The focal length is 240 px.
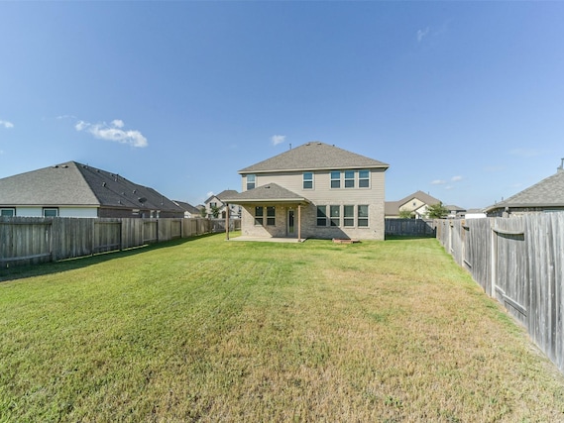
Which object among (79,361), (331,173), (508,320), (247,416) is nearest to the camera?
(247,416)

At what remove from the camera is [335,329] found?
373cm

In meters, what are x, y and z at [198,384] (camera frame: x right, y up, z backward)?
(-0.85, -1.75, -2.35)

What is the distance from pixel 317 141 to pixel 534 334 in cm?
1871

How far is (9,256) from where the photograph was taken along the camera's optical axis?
23.4 feet

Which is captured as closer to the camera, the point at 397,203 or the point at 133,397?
the point at 133,397

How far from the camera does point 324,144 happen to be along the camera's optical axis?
66.0 feet

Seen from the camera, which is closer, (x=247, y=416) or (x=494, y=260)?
(x=247, y=416)

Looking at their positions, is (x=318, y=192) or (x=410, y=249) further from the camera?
(x=318, y=192)

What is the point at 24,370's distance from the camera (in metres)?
2.42

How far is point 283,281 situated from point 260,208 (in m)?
12.5

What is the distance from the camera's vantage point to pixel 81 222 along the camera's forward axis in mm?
9825

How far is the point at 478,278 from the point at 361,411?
631cm

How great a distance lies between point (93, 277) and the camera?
6339 millimetres

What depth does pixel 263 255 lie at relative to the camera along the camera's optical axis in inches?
418

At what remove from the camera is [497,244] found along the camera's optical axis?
17.8 feet

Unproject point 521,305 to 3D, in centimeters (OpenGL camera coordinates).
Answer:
(388, -153, -412)

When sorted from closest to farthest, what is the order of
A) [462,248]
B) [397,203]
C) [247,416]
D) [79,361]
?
1. [247,416]
2. [79,361]
3. [462,248]
4. [397,203]

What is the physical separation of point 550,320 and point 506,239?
215 cm

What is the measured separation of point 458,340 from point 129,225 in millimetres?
14541

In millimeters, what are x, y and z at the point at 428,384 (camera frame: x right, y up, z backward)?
(1492, -1783, -2540)

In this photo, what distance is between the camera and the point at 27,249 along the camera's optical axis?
7698mm

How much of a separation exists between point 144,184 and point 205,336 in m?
33.8
